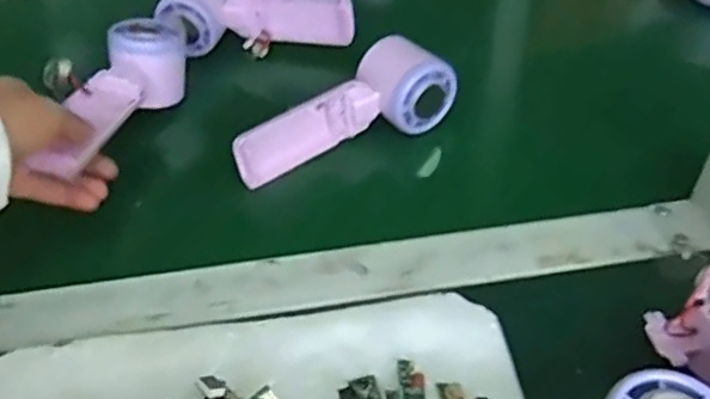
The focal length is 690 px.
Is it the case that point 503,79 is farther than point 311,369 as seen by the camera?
Yes

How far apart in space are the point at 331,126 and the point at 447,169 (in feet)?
1.431

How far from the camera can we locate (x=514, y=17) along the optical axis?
814 millimetres

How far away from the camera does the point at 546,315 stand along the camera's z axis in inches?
15.68

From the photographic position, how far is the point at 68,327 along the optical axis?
1.306 ft

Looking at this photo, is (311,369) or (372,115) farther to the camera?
(372,115)

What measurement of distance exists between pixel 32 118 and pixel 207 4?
21.2cm

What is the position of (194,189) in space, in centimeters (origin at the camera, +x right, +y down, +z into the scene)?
(-13.1, -0.8, 56.5)

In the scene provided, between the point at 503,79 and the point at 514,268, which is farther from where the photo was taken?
the point at 503,79

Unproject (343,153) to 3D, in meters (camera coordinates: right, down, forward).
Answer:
(-0.009, -0.035, 0.524)

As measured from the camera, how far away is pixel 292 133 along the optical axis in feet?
1.578

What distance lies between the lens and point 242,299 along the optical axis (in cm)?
41.1

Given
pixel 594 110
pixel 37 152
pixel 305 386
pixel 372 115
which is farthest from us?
pixel 594 110

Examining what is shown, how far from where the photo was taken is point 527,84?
33.87 inches

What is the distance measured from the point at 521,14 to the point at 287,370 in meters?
0.589

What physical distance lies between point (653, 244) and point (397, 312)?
0.169m

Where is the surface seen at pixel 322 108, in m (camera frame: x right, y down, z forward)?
(-0.023, -0.064, 0.484)

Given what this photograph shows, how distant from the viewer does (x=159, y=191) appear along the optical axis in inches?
21.67

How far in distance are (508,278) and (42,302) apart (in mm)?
278

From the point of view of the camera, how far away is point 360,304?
15.86 inches

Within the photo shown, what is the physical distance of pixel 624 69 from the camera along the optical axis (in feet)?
2.672

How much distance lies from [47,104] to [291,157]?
16.1 cm

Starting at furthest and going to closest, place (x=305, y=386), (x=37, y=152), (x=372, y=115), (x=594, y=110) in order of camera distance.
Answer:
1. (x=594, y=110)
2. (x=372, y=115)
3. (x=37, y=152)
4. (x=305, y=386)
